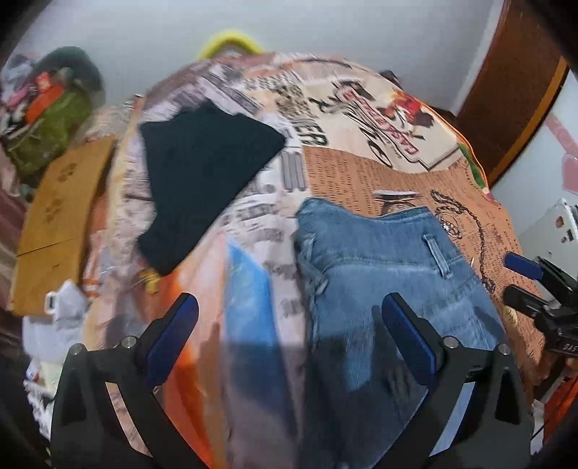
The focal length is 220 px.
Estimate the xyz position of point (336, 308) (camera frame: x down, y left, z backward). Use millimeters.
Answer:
(50, -31, -139)

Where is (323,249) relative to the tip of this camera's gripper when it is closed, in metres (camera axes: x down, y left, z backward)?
(-0.022, -0.025, -0.034)

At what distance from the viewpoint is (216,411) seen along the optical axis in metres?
0.124

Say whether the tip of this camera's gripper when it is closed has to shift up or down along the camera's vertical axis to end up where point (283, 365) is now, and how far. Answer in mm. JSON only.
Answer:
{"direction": "down", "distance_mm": 67}

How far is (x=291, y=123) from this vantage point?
1.093 feet

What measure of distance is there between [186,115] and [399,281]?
1.571ft

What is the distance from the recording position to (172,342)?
75 mm

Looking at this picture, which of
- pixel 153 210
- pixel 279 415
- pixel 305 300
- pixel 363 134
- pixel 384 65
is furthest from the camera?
pixel 384 65

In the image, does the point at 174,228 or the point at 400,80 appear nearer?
the point at 174,228

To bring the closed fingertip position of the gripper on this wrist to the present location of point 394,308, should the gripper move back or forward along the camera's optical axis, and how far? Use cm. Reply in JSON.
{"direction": "back", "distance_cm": 3.6}

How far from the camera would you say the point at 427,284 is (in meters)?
0.162

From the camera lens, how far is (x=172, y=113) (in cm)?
43.0

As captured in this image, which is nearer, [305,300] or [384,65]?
[305,300]

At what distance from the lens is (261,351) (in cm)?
15.3

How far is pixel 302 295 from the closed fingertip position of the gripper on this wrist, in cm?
6.9

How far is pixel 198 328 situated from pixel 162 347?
123 mm

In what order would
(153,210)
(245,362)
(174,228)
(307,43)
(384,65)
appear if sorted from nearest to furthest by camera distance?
(245,362) → (174,228) → (153,210) → (307,43) → (384,65)

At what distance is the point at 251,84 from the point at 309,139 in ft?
1.075

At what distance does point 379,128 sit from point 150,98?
1.978 feet

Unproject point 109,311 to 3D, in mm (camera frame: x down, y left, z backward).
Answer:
(111, 252, -219)

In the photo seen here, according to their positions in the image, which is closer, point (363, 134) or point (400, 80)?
point (363, 134)

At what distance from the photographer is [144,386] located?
0.144 feet

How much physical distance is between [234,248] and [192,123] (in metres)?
0.313

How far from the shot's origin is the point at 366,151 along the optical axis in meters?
0.329

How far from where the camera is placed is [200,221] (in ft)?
0.843

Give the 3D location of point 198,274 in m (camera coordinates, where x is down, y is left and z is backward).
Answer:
(0.043, 0.095, -0.216)

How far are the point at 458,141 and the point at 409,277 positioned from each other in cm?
47.5
